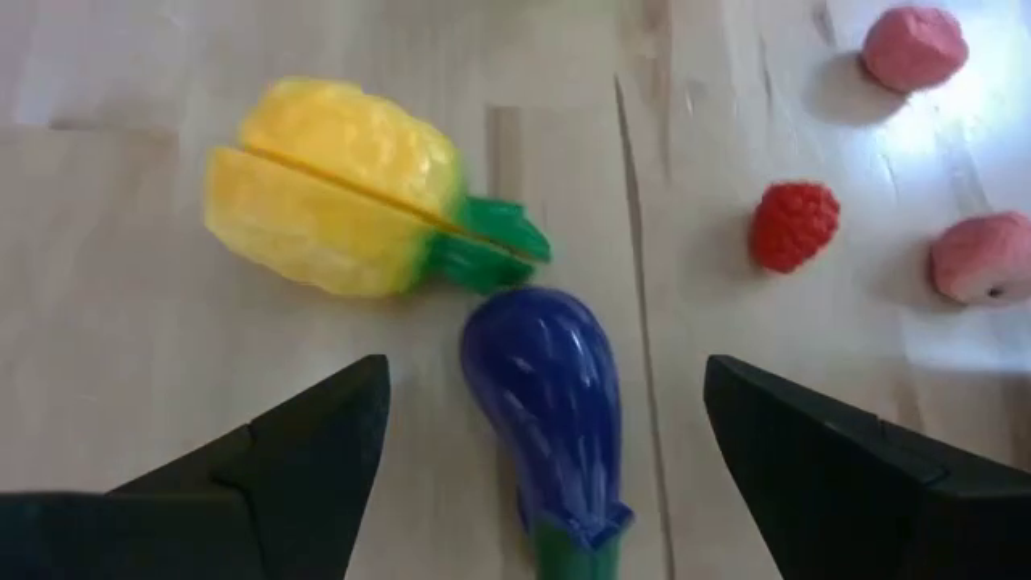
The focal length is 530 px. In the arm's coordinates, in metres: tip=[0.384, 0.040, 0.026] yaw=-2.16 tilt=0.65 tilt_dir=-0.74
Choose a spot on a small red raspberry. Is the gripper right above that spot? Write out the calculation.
Small red raspberry: at (796, 211)
Going straight down, the gripper lands at: (554, 380)
Gap right in the picture ≈ 0.073 m
Gap up in the picture ≈ 0.050 m
Picture right, in the arm's axes = (cos(yaw), sin(yaw)) = (cos(-2.16), sin(-2.16)) = (-0.556, -0.831)
Picture up, in the arm's axes = (-sin(yaw), cos(yaw)) = (0.831, -0.556)
Move = gap right × picture right + gap up × picture up = 0.073 × (-0.556, -0.831) + 0.050 × (0.831, -0.556) = (0.001, -0.088) m
Target = tip + move = (0.384, 0.040) + (0.001, -0.088) = (0.385, -0.048) m
Distance to move = √(0.001² + (-0.088)²) = 0.088 m
Lined up (within 0.02 m)? 0.088 ≥ 0.02, so no
